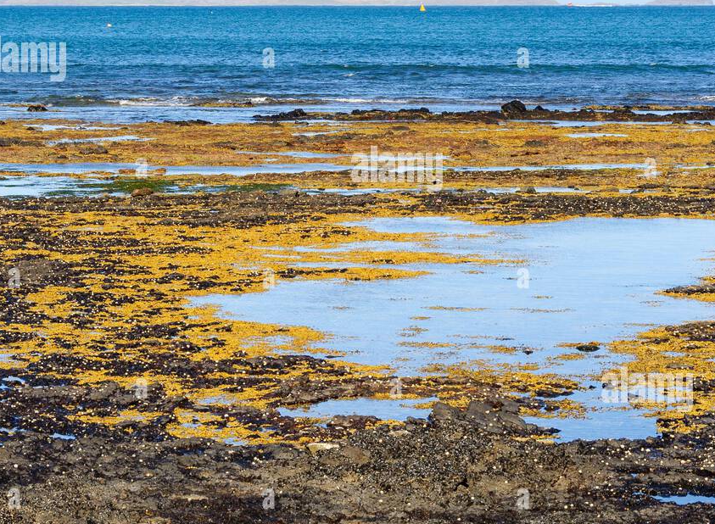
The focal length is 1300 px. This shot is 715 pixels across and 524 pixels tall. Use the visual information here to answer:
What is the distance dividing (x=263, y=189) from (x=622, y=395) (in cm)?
1828

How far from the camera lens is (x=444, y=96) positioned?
68.7 m

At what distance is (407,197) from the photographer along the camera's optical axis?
28010 mm

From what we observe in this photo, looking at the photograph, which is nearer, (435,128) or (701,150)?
(701,150)

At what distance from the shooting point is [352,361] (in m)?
14.2

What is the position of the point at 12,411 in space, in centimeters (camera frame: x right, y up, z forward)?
(-324, -140, 1241)

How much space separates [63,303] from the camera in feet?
55.8

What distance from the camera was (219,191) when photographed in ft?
98.2

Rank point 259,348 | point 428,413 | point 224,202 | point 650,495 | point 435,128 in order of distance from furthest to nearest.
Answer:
point 435,128, point 224,202, point 259,348, point 428,413, point 650,495

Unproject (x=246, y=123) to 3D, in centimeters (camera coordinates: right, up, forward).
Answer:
(-429, 535, 5026)

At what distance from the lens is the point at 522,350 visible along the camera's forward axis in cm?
1471

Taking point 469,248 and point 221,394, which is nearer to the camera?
point 221,394

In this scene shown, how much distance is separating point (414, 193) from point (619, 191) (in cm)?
476

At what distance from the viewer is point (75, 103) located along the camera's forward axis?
62.8 m

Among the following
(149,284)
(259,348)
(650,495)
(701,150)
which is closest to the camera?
(650,495)

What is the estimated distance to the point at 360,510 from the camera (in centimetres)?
988

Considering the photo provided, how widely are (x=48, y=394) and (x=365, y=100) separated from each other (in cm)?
5332

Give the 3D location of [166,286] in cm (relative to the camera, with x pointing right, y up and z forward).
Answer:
(-264, -33, 1813)

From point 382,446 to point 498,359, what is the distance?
10.8 feet

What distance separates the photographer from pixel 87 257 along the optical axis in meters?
20.4

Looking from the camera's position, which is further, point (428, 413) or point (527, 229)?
point (527, 229)

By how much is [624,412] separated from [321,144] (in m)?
29.7

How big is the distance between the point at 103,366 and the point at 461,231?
35.1ft
